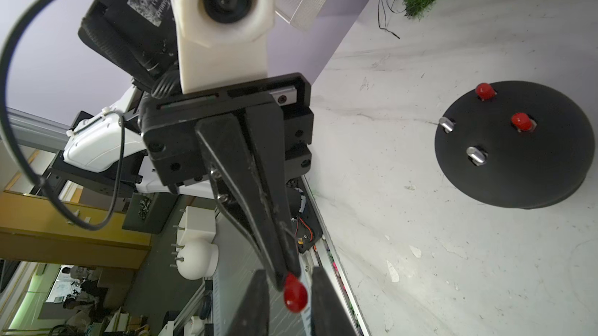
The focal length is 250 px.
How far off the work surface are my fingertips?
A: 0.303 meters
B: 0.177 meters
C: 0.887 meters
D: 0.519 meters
A
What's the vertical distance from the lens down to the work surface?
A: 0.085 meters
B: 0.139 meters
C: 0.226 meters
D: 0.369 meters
D
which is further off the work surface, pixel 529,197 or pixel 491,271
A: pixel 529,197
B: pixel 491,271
A
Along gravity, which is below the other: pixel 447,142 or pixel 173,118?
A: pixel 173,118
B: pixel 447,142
B
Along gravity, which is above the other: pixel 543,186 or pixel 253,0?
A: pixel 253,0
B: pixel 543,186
A
